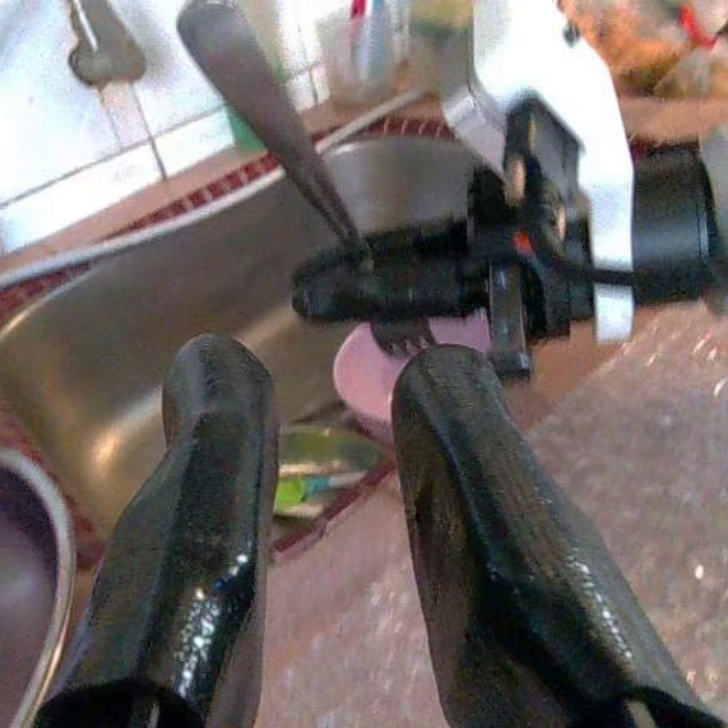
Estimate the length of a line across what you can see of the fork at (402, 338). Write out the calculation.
Real span ≈ 2.3 cm
Opposite edges: (375, 340), (433, 337)
Span in the image = √((433 - 375)² + (340 - 337)²) = 58 px
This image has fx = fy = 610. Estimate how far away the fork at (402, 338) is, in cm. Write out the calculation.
Distance from the camera = focal length · real span / span in the image = 610 · 2.3 / 58 = 24.2 cm
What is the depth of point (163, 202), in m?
0.520
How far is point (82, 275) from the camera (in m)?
0.457
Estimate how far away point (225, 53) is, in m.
0.190
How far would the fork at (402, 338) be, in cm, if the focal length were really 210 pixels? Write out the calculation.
Distance from the camera = focal length · real span / span in the image = 210 · 2.3 / 58 = 8.3 cm
